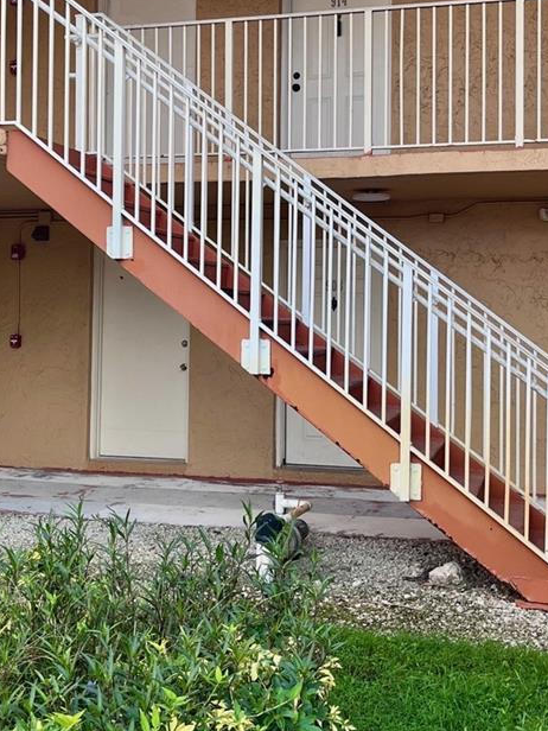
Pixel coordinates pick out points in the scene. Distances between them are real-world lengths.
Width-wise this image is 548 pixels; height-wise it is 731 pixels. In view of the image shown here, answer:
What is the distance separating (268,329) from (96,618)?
8.85 ft

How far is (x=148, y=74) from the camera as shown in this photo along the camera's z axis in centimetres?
636

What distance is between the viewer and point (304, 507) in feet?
19.5

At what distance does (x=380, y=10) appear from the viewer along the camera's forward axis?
7.17m

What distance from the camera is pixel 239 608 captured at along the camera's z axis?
3279 millimetres

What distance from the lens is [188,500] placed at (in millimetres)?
8141

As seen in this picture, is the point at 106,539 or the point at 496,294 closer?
the point at 106,539

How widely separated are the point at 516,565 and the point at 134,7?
6.66 m

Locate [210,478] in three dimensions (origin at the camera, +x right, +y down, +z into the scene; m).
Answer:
(-0.63, 1.10, 9.21)

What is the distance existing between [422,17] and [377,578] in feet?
17.0

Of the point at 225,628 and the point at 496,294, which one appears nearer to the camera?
the point at 225,628

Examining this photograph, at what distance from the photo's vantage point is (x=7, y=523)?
705cm

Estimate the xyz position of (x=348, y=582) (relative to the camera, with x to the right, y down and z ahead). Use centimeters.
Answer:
(45, 132, 585)

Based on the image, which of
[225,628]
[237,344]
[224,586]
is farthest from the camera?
[237,344]

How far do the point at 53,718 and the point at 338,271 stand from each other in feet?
16.0

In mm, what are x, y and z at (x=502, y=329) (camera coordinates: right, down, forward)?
(1420, -233, 5820)

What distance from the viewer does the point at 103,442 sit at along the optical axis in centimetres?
958

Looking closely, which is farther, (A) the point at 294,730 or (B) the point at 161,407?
(B) the point at 161,407

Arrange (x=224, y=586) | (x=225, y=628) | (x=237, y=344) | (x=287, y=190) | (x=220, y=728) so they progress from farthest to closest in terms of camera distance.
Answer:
(x=287, y=190), (x=237, y=344), (x=224, y=586), (x=225, y=628), (x=220, y=728)

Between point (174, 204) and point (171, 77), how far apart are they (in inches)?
73.6

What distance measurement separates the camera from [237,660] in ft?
9.26

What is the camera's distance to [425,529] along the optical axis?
7246 millimetres

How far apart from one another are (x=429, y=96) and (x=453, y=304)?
3.70 m
